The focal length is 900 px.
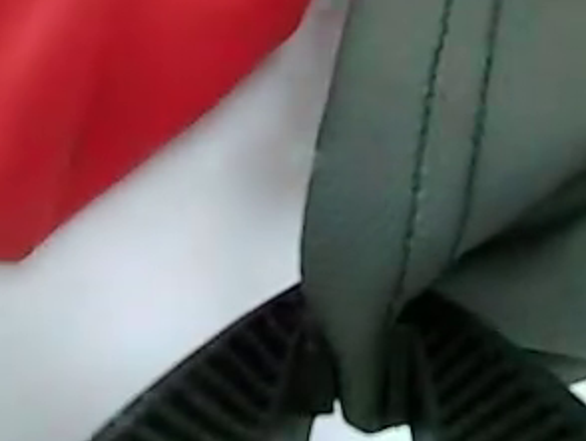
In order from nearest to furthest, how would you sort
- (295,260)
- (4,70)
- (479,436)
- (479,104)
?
(479,436) < (479,104) < (4,70) < (295,260)

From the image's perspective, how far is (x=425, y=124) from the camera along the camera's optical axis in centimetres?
12.2

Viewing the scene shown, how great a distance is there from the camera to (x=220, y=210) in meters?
0.179

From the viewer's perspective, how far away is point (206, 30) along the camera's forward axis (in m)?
0.146

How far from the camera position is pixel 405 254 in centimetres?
12.3

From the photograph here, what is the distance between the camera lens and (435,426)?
9.9cm

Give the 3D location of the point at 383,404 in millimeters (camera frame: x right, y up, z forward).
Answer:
(13, -26, 131)

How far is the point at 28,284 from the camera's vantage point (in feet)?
0.633

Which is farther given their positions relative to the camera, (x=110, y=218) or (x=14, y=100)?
(x=110, y=218)

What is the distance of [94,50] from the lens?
0.468ft

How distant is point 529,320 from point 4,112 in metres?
0.090

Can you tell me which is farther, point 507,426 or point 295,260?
point 295,260

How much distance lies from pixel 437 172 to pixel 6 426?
126 millimetres

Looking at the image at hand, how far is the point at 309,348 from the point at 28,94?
0.205 ft

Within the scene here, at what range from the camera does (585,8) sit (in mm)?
122

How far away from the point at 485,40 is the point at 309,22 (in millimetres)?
48

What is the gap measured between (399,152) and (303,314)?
0.084 feet

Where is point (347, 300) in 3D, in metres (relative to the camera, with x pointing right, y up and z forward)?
(0.008, -0.011, 0.125)

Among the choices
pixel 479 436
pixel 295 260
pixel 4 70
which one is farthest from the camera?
pixel 295 260

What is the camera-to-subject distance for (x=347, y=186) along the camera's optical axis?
0.123 meters

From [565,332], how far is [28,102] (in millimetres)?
93

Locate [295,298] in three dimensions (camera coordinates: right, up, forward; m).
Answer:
(0.000, -0.011, 0.127)

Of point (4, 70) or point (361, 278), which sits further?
point (4, 70)
